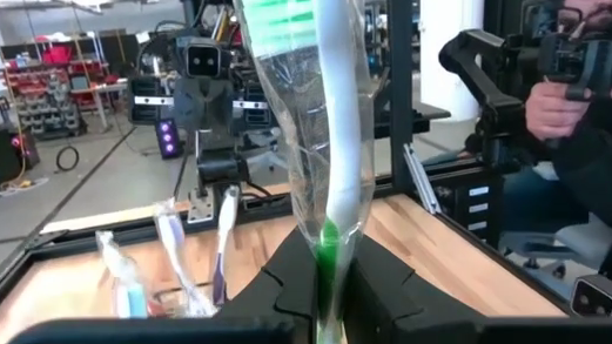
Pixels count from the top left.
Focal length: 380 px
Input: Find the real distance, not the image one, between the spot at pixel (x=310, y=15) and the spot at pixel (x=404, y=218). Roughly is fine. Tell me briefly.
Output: Roughly 69 cm.
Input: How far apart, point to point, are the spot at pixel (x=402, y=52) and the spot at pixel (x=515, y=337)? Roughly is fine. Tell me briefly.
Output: Straight line: 72 cm.
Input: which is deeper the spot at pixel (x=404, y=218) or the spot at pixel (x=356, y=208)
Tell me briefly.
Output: I think the spot at pixel (x=404, y=218).
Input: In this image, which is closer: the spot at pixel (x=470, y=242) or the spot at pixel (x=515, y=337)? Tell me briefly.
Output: The closer one is the spot at pixel (x=515, y=337).
